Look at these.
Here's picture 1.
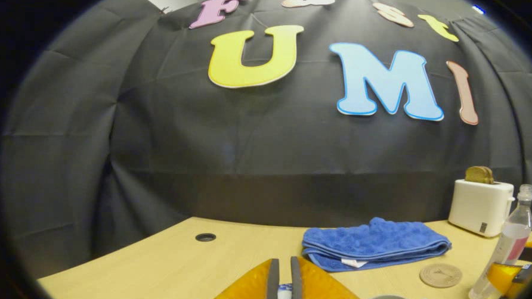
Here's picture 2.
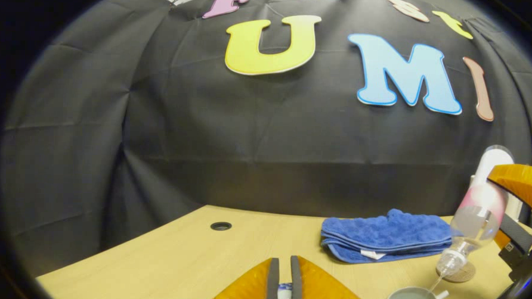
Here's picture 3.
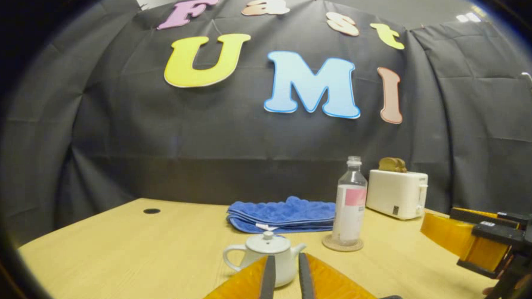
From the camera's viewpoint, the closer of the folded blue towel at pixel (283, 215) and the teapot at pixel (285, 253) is the teapot.
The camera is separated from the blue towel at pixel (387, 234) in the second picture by 302 mm.
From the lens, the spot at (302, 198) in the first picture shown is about 505 mm away.
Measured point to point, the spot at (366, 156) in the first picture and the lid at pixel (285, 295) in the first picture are 488 mm apart.
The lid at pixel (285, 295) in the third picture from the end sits 76 mm from the camera.
